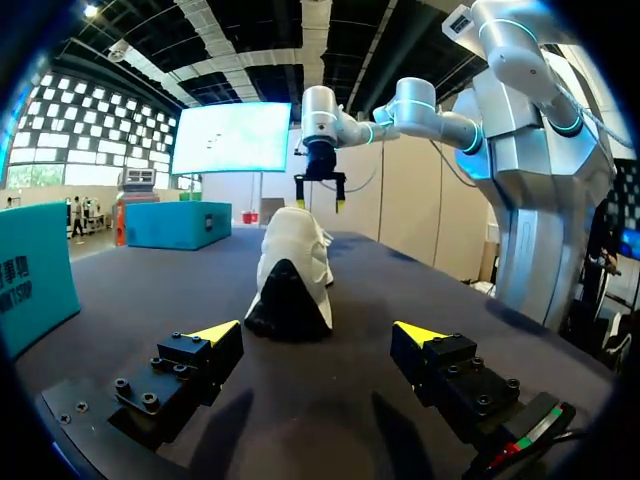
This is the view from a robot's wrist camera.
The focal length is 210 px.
Operator: Looking at this photo, would you say point [393, 381] is nearer to the camera than point [363, 159]? True or false?
Robot: True
Operator: What is the distance between the camera and the white shoe at [291, 275]?
Robot: About 17 cm
Operator: Point [429, 276] and point [280, 103]: which one is nearer to the camera?
Robot: Point [429, 276]
Operator: What's nearer the camera in this picture, point [278, 364] or point [390, 204]?
Robot: Point [278, 364]
Operator: What's the as-the-crow-flies distance from point [278, 364] to point [390, 204]?
Robot: About 239 cm
